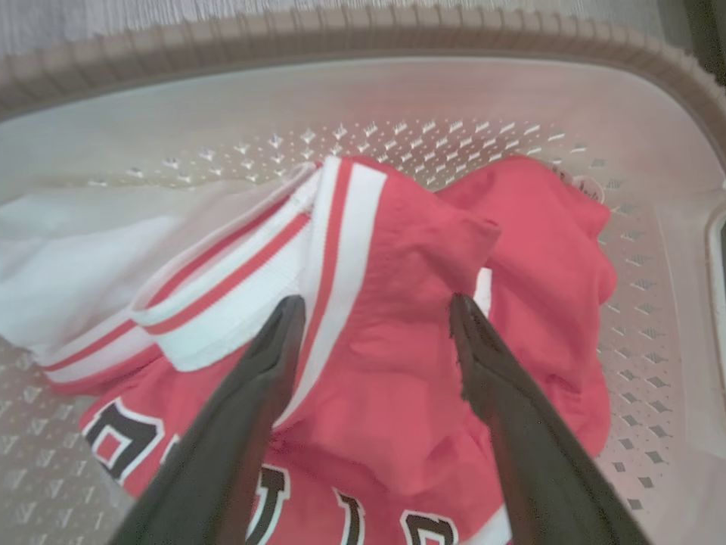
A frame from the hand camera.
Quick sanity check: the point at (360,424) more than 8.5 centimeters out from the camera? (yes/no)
Yes.
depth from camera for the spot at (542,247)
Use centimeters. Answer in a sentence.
It's 14.8 centimeters away.
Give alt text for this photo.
A gripper reaches over red and white clothing in a light-colored plastic basket.
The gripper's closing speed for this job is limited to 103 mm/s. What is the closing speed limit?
The gripper's closing speed limit is 103 mm/s.
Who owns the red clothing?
The photo can't show who owns the red clothing.
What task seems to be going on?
Picking up laundry from a basket
